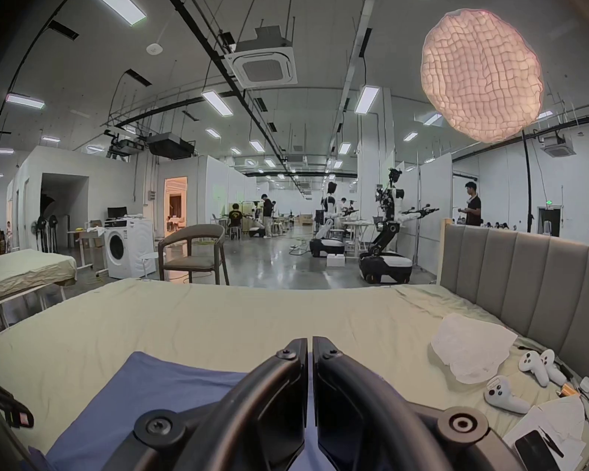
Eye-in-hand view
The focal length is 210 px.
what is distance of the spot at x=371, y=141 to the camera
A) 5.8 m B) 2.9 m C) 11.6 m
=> A
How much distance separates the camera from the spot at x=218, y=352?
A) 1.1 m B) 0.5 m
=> B
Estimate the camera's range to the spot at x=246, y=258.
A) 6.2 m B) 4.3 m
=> B
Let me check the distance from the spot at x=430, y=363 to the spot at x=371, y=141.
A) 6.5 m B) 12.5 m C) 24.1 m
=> A
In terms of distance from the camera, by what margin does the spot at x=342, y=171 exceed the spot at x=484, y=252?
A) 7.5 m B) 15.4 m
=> A
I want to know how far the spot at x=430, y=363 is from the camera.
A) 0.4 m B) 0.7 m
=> A
